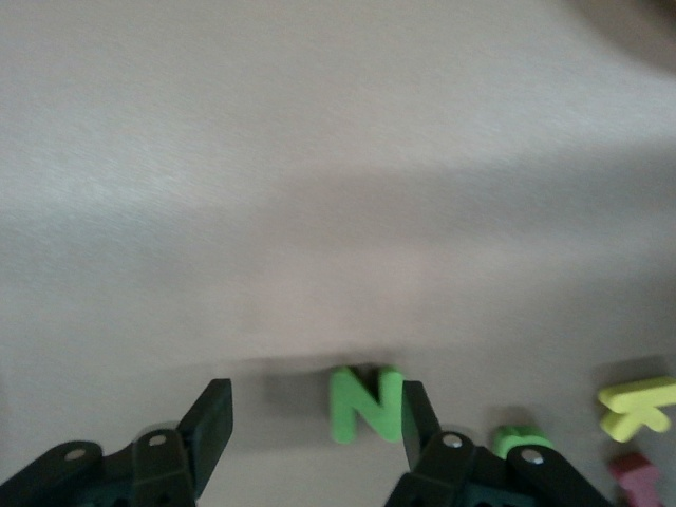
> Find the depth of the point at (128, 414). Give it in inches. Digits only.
6.8
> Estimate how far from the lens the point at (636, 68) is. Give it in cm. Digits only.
15.9
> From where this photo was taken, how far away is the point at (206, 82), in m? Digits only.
0.155
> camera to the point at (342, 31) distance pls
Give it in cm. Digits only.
15.4
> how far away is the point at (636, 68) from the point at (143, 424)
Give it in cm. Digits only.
24.9
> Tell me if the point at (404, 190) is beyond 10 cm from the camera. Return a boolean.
True
